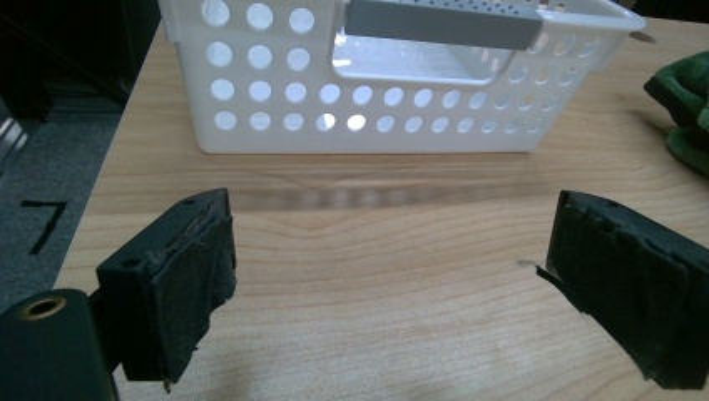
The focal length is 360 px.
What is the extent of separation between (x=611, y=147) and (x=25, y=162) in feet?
4.344

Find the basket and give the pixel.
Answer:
(402, 76)

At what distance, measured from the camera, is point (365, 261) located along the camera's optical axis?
0.147 metres

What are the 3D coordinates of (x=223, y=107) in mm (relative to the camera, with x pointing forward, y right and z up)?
(154, -55, 39)

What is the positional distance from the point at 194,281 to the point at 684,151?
314 mm

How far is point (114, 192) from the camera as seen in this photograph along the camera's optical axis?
0.150 m

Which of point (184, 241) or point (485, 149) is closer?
point (184, 241)

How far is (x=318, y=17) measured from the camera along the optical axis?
0.132 metres

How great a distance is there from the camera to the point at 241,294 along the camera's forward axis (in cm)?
12.8

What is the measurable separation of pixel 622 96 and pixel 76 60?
139.7 cm

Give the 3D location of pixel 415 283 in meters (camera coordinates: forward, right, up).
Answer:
(0.143, 0.025, -0.033)

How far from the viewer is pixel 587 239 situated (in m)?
0.082

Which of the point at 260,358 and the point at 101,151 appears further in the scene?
the point at 101,151

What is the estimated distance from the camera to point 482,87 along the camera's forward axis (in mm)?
172

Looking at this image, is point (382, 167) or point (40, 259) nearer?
point (382, 167)

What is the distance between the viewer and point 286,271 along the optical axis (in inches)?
5.42

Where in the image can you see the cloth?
[681, 107]

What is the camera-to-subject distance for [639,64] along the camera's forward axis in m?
0.390

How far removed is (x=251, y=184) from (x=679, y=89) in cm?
30.6
